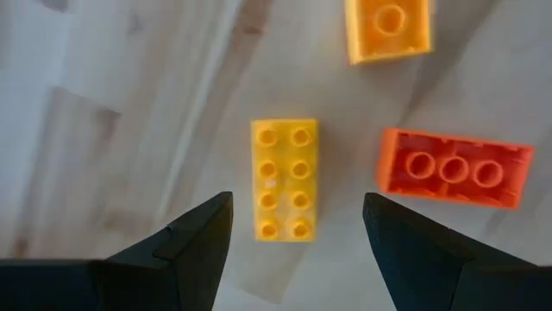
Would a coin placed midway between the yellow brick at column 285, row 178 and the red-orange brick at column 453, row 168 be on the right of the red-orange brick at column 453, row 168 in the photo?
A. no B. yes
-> A
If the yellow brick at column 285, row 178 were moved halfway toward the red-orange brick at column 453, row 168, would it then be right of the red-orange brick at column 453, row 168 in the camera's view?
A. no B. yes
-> A
